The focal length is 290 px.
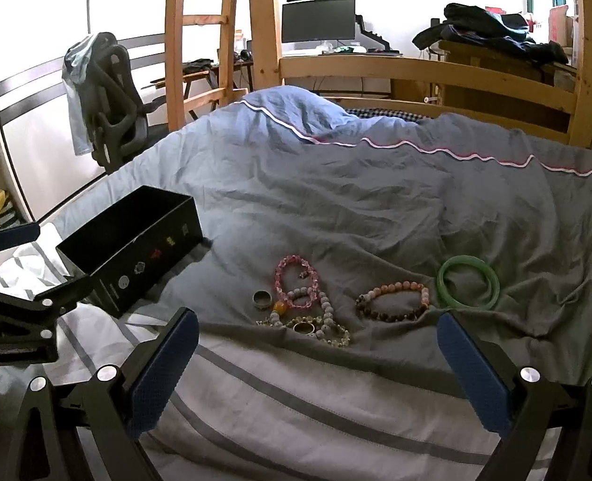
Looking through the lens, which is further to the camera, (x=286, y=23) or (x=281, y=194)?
(x=286, y=23)

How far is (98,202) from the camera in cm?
41.6

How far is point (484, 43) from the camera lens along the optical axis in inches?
23.27

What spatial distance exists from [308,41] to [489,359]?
6.946 feet

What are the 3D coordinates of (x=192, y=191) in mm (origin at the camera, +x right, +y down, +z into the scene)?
(-180, -83, 475)

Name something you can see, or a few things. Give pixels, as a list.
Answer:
- brown bead bracelet (391, 303)
- pink bead bracelet (295, 279)
- green bangle (468, 282)
- ring (261, 299)

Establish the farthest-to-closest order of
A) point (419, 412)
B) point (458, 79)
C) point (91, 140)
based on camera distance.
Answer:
point (91, 140)
point (458, 79)
point (419, 412)

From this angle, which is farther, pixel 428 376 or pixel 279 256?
pixel 279 256

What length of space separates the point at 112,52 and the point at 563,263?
5.668 feet

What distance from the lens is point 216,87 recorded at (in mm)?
1661

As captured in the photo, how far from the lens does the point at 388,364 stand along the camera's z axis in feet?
0.641

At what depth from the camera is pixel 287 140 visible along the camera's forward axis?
0.584m

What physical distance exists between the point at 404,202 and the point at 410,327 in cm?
18.6

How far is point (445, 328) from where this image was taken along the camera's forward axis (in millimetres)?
96

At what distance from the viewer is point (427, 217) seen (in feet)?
1.063

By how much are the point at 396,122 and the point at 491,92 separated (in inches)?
14.53

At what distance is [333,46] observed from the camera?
5.351 feet

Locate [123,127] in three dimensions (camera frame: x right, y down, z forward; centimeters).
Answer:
(-90.5, -57.2, 123.2)
